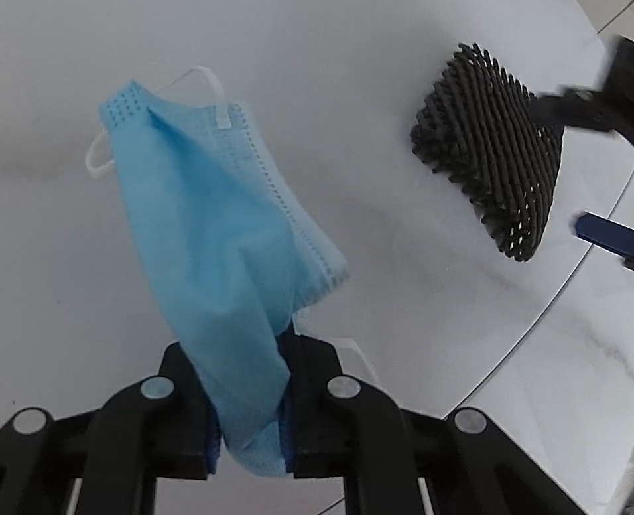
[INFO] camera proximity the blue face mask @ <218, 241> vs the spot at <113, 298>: The blue face mask @ <218, 241>.
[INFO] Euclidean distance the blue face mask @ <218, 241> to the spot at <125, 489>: 5.2 cm.
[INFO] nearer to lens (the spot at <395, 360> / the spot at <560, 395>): The spot at <395, 360>.
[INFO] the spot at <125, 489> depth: 5.0 cm.
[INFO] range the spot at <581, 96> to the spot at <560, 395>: 19.6 cm.
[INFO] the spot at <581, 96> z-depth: 16.6 cm.
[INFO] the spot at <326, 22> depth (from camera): 24.2 cm.
